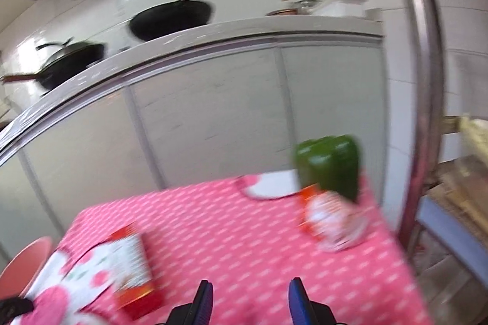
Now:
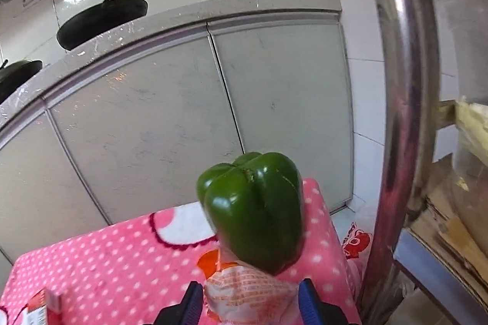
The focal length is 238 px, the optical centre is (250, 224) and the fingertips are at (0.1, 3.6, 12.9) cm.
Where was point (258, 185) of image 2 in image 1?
[339, 152]
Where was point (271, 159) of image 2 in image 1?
[348, 138]
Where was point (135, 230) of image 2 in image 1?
[223, 187]
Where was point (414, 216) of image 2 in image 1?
[429, 187]
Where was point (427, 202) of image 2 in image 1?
[439, 180]
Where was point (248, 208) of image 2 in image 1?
[334, 163]
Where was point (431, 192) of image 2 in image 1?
[441, 175]
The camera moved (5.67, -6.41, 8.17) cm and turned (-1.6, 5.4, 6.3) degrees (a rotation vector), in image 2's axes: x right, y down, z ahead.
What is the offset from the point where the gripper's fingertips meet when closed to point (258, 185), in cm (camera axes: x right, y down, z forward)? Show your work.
Match in image 1: (339, 152)
Lens distortion: too large to triangulate
Depth by eye: about 14.3 cm
Right of the camera = (x - centre x) * depth / focal length = (258 - 250) * 14.3 / 238 = 0.5 cm
Down from the camera = (y - centre y) * depth / focal length = (185 - 224) * 14.3 / 238 = -2.3 cm
From the fingertips = (right, down, depth) - fingertips = (0.5, -2.3, 14.3) - (0.1, 3.6, 12.9) = (0.4, -5.9, 1.4) cm
Is that point where the fingertips would close? no
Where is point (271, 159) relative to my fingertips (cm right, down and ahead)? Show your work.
Match in image 1: (348, 138)
Lens distortion: too large to triangulate
Depth by eye: about 14.5 cm
Right of the camera: about 1.4 cm
Down from the camera: about -4.1 cm
From the fingertips = (right, down, depth) - fingertips = (1.4, -4.1, 14.5) - (0.1, 3.6, 12.9) = (1.3, -7.7, 1.6) cm
Is that point where the fingertips would close? no
